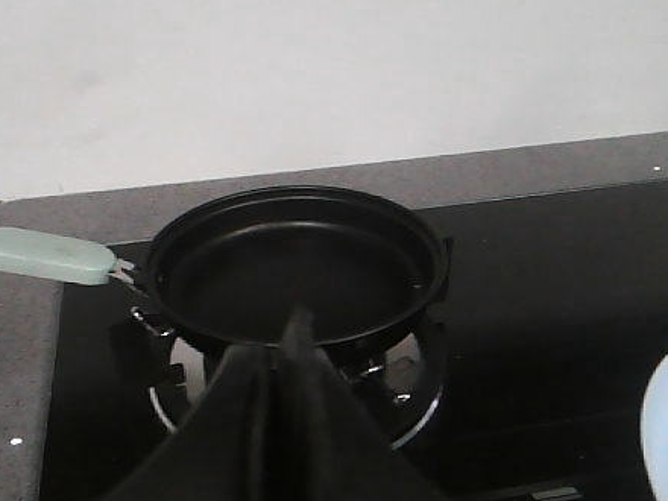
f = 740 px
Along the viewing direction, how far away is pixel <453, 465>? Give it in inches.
About 15.7 in.

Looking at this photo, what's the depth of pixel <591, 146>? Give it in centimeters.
Somewhere near 74.2 cm.

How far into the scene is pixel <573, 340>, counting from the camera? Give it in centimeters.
Roughly 48.4 cm.

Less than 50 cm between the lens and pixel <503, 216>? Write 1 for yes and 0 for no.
0

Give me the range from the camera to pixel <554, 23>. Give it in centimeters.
About 67.7 cm from the camera.

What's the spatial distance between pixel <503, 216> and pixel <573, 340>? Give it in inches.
Just about 6.3 in.

